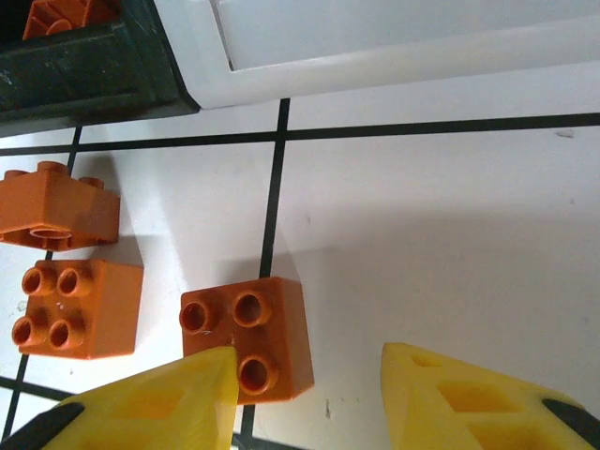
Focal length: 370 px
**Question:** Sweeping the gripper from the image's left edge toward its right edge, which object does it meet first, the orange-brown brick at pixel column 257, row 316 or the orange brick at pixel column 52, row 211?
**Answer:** The orange brick.

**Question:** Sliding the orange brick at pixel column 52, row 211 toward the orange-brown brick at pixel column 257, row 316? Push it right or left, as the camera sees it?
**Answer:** Right.

